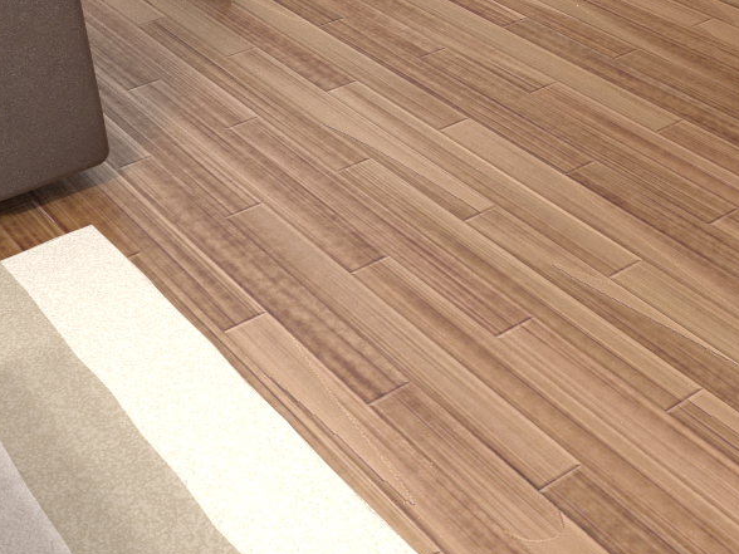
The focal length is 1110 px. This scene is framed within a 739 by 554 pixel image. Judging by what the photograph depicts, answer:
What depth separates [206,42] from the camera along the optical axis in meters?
2.70

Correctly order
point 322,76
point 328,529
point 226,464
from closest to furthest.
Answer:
point 328,529 < point 226,464 < point 322,76

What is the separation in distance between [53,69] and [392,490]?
38.9 inches

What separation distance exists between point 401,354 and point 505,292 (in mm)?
240

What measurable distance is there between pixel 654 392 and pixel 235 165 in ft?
3.22

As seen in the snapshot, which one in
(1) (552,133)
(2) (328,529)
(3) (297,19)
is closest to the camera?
(2) (328,529)

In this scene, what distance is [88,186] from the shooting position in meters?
2.20

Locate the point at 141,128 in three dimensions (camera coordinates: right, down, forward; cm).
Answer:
(-48, -31, 237)

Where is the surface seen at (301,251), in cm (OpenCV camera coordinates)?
(-12, -4, 201)

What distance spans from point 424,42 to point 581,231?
831 mm

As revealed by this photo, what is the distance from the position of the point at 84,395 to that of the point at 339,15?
1.41 metres

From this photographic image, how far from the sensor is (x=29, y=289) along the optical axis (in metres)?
1.93

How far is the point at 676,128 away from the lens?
2317 mm

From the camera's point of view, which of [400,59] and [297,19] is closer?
[400,59]

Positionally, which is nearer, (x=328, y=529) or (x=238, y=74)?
(x=328, y=529)

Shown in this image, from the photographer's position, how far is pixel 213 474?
157 cm

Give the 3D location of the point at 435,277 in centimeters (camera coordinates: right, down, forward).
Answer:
(11, 0, 194)

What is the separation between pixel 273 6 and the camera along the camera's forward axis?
2846 mm

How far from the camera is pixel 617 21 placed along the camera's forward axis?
107 inches

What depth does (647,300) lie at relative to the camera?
1.87 metres

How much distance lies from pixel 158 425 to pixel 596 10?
167 centimetres

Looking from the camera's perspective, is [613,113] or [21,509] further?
[613,113]

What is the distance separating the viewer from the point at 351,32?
2.72m
